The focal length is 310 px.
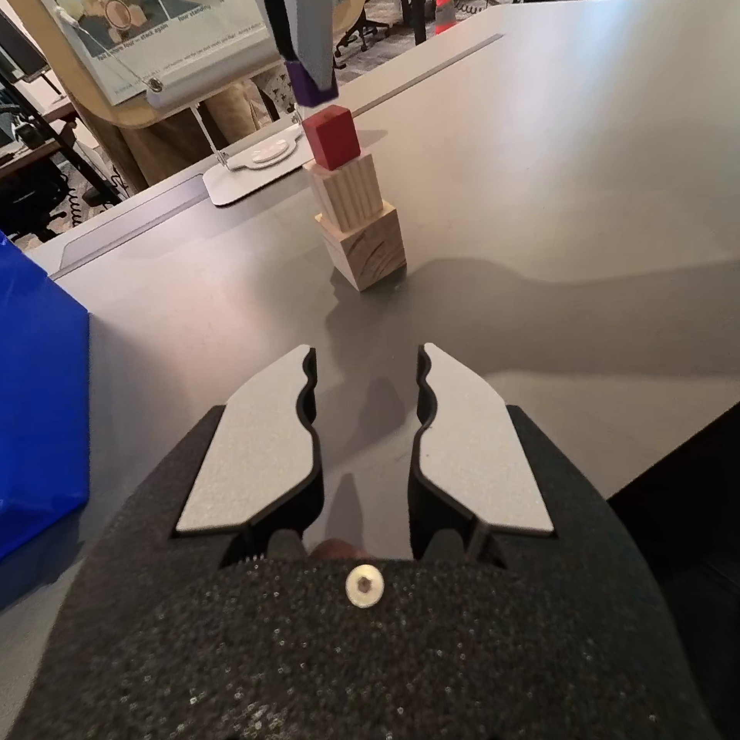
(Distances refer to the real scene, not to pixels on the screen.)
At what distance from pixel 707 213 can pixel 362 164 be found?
24.4cm

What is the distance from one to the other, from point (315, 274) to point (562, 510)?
0.919ft

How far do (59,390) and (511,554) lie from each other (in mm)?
339

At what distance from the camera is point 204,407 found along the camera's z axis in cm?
24.2

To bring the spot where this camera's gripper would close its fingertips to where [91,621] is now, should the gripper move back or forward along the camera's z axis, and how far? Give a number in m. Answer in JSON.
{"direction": "back", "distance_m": 0.095}

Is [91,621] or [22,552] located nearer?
[91,621]

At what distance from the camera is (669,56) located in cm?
34.8

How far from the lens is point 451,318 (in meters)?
0.228

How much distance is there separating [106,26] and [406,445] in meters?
0.487

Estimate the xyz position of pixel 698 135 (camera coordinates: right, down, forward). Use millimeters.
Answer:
(280, -200, 265)

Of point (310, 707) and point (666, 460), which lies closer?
point (310, 707)

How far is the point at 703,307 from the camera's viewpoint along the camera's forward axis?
18.3cm

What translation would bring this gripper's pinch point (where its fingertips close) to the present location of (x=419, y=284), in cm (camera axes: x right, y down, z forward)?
(4.2, -6.1, 11.1)

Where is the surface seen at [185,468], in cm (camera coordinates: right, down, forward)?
(-4.3, 2.3, 7.3)

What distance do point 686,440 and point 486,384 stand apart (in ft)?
0.421

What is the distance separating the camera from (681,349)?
6.82 inches

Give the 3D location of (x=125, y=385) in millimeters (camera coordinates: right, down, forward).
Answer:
(-221, 14, 281)

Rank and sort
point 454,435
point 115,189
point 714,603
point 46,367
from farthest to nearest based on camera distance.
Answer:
point 115,189 → point 46,367 → point 714,603 → point 454,435

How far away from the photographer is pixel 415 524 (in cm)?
16.0

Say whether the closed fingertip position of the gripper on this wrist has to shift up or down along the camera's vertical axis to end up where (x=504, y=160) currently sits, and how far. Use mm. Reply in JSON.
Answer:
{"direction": "up", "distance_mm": 208}

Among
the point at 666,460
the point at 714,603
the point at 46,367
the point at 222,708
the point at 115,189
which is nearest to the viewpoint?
the point at 222,708

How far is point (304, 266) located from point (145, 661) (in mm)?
307

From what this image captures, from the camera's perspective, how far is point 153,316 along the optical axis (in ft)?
1.087

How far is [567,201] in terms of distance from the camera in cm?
26.3

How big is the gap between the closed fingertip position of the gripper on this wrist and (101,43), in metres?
0.440

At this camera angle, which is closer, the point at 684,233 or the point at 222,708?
the point at 222,708

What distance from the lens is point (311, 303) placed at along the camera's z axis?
0.277 m
